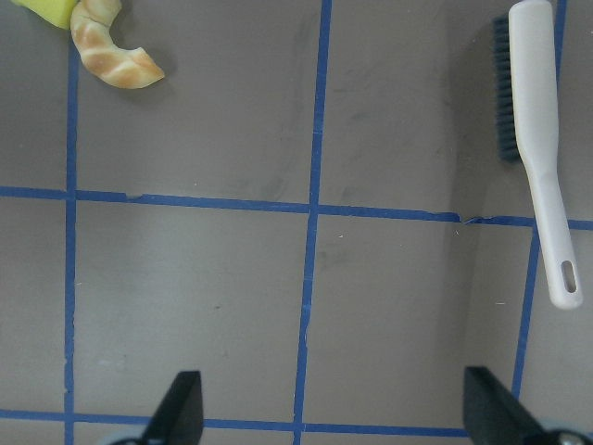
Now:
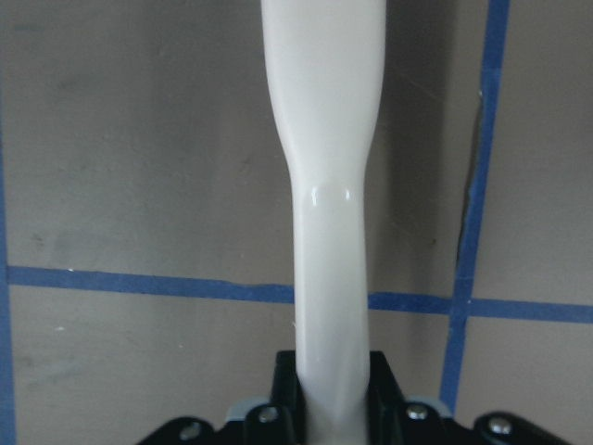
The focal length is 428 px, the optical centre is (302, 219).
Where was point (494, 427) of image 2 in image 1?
on the gripper
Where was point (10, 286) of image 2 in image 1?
[318, 215]
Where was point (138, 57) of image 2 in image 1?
[390, 103]
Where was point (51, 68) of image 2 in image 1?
[349, 108]
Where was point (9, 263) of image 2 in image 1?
[319, 203]
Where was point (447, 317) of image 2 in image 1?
[533, 228]
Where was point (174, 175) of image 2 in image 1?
[403, 158]
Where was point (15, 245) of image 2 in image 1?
[323, 193]
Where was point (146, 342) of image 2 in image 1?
[384, 243]
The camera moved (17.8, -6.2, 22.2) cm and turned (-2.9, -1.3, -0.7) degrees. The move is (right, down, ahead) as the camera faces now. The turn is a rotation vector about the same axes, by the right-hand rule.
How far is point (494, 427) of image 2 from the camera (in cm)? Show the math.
Match in image 1: it moves with the camera, so can't triangulate
Estimated depth ≈ 10.4 cm
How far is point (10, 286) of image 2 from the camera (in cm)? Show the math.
Match in image 1: (318, 215)
Lens distortion: small
Without the rotation = (318, 215) rotated by (2.9, 1.3, 0.7) degrees = (328, 194)
Parallax in x = 328 - 10 = 318 px
Pixels from centre = 328 - 302 = 26 px
Depth = (focal length · move right - pixels from centre · move ahead) / parallax = (428 · 17.8 - 26 · 22.2) / 318 = (7618.4 - 577.2) / 318 = 7041.2 / 318 = 22.1 cm
